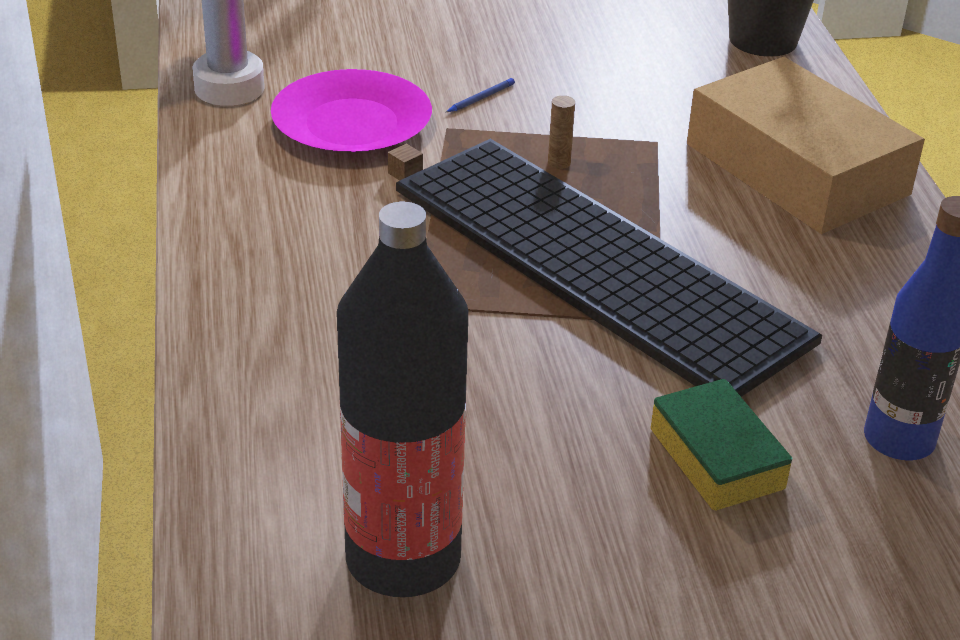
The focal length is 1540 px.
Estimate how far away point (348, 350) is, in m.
1.012
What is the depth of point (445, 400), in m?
1.032
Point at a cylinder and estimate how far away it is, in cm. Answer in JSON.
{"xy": [561, 131], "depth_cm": 156.9}
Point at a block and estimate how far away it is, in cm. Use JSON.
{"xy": [404, 162], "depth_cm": 155.6}
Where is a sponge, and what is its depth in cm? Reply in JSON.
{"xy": [720, 444], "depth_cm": 122.5}
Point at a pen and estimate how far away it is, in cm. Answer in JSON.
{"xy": [481, 95], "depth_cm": 170.4}
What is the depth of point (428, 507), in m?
1.084
